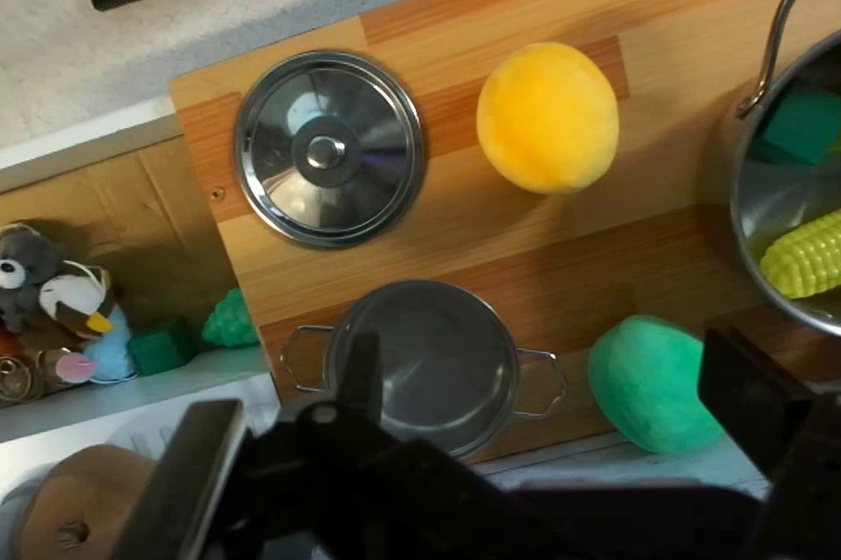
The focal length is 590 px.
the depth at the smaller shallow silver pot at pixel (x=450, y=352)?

roughly 36.0 cm

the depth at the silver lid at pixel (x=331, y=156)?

roughly 33.0 cm

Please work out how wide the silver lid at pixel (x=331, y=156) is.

roughly 10.6 cm

